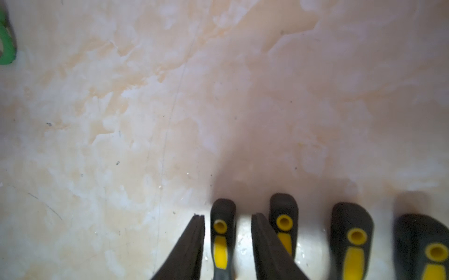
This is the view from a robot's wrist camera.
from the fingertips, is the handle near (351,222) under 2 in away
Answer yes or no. no
